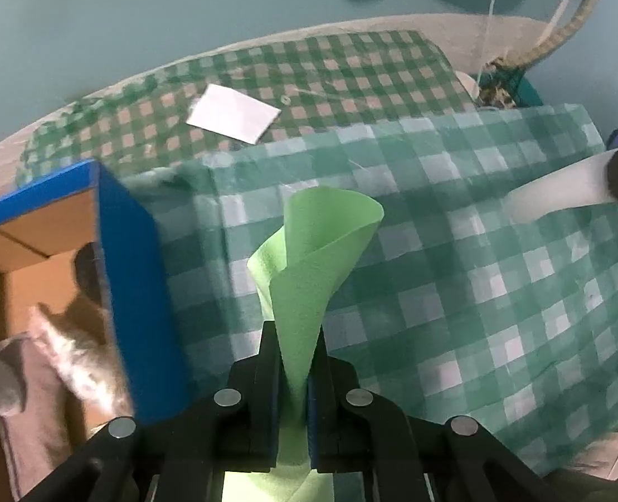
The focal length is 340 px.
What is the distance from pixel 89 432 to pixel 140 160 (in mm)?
619

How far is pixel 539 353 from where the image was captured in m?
0.260

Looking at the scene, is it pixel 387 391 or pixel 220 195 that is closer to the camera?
pixel 387 391

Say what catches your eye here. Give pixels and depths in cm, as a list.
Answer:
- box [135, 268]: 20.4 cm
- checked cloth [486, 291]: 27.7 cm

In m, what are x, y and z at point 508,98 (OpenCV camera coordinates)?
(0.820, -0.607, 1.113)

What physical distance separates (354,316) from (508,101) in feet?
4.294

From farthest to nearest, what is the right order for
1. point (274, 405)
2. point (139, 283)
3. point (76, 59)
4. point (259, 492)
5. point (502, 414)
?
point (76, 59) → point (502, 414) → point (139, 283) → point (259, 492) → point (274, 405)

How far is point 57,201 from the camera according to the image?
0.195m

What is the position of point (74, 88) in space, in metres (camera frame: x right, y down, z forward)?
(-0.576, -0.402, 0.626)

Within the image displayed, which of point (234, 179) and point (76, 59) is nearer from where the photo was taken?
point (234, 179)

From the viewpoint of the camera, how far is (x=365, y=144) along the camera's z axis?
12.40 inches

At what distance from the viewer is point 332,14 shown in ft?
2.344

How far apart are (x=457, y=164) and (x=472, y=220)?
60 millimetres

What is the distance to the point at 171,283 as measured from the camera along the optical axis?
26.8 cm

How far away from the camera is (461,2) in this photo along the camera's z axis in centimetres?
73.9

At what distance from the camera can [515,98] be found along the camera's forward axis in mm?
1139

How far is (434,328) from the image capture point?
0.267 m

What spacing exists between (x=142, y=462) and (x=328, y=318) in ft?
0.699
